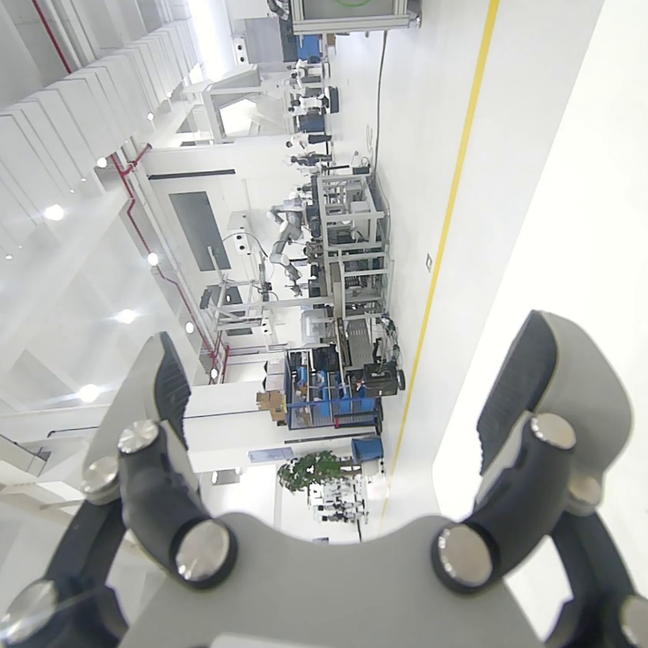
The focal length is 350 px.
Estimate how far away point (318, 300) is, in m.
4.681
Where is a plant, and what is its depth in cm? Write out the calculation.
Pixel: (319, 466)
Endpoints: (279, 480), (339, 460)
Apparent span = √((339 - 279)² + (480 - 460)²) = 63 px
Actual span ≈ 111.1 cm
Depth = focal length × actual span / apparent span = 350 × 111.1 / 63 = 617.2 cm
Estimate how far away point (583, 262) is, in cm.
32.0
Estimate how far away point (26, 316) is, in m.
4.161
